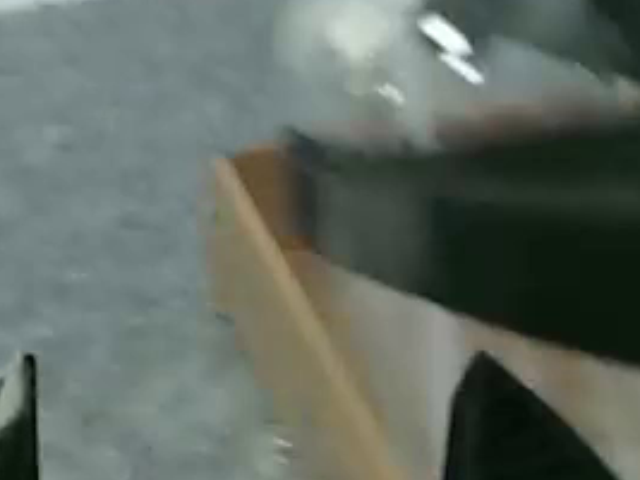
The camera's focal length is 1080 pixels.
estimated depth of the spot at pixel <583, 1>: 6.4 inches
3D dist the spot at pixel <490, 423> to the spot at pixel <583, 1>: 2.8 inches
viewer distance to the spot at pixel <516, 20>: 6.0 inches
